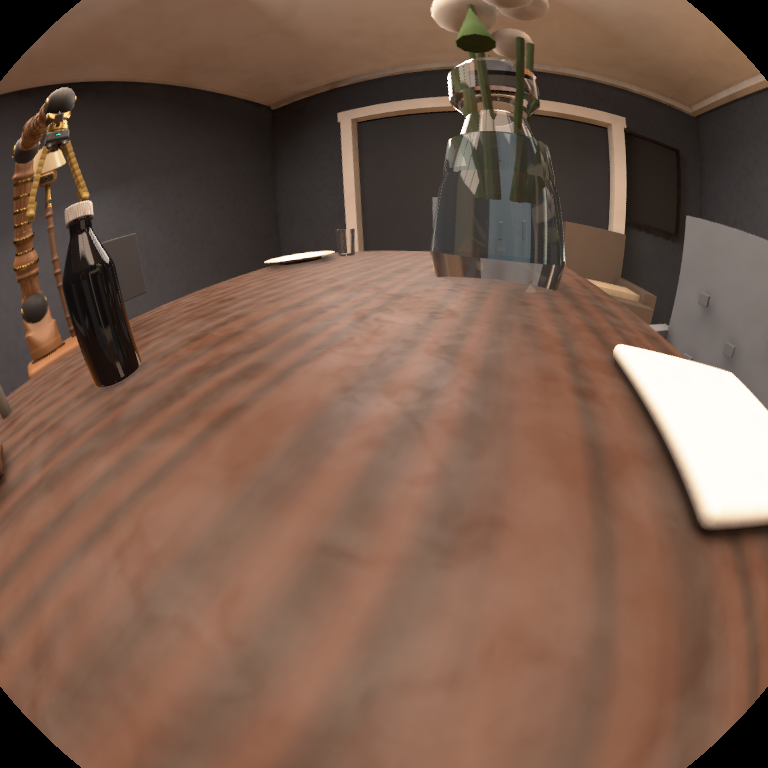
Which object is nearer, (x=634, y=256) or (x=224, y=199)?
(x=634, y=256)

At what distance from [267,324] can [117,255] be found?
1.192ft

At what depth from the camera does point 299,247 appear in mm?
3459

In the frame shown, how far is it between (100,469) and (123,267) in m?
0.45

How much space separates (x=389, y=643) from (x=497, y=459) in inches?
3.79

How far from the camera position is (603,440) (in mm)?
135

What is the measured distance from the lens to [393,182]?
2.61 m

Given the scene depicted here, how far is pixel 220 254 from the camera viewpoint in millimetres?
2660

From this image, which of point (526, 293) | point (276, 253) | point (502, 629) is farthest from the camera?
point (276, 253)

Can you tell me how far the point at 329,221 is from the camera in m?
3.15

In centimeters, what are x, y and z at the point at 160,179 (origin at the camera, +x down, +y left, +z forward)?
(-188.0, 205.5, 168.0)

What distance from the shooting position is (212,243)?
2.52 meters

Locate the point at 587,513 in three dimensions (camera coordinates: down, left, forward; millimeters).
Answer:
(56, -88, 98)

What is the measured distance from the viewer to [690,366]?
168mm

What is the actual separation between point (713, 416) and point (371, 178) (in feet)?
11.20

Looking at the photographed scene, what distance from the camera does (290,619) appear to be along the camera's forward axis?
0.07 meters

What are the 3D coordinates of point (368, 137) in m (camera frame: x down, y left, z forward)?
(-2.660, 0.167, 2.398)

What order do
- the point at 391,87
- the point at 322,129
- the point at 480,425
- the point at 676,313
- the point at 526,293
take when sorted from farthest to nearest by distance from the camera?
1. the point at 322,129
2. the point at 391,87
3. the point at 676,313
4. the point at 526,293
5. the point at 480,425

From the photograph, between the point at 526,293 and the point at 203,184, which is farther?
the point at 203,184

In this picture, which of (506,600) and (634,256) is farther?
(634,256)

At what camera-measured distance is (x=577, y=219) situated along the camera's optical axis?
2124 mm

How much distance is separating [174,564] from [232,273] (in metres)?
3.52

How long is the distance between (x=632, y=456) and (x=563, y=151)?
10.638 ft
